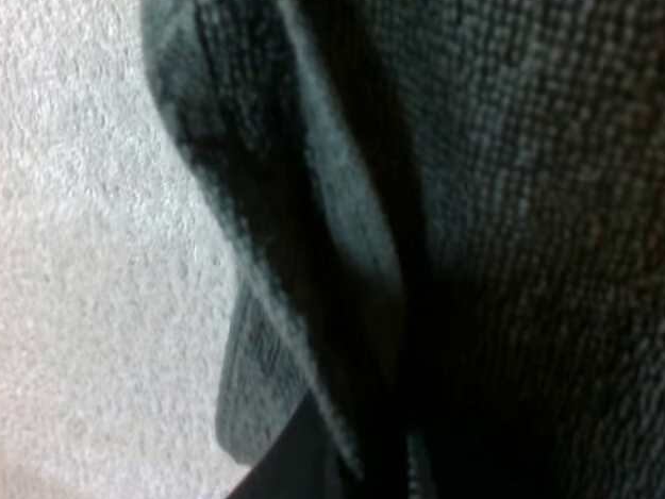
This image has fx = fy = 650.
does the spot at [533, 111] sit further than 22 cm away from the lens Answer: no
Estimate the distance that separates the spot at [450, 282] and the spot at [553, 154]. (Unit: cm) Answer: 3.0 cm
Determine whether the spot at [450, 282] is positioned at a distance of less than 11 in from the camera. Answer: yes
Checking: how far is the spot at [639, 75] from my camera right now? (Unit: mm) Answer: 102 mm.
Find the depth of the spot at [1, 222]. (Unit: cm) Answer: Depth: 27.3 cm.
